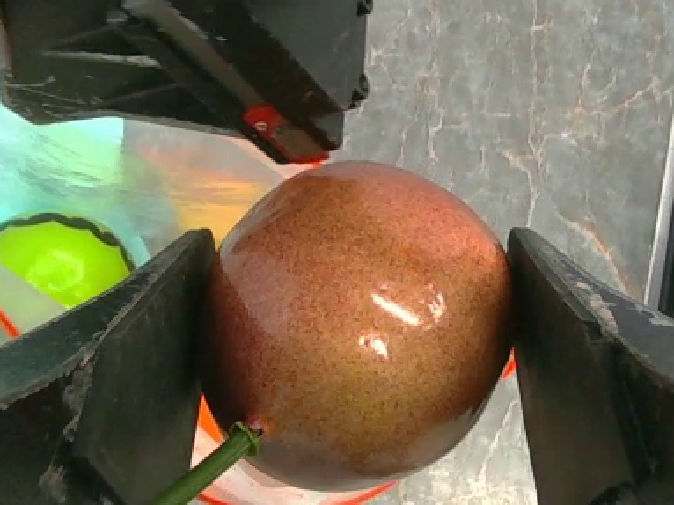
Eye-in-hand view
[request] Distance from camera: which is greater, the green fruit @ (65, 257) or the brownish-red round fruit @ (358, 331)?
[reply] green fruit
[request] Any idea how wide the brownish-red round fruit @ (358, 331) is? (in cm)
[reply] 5.6
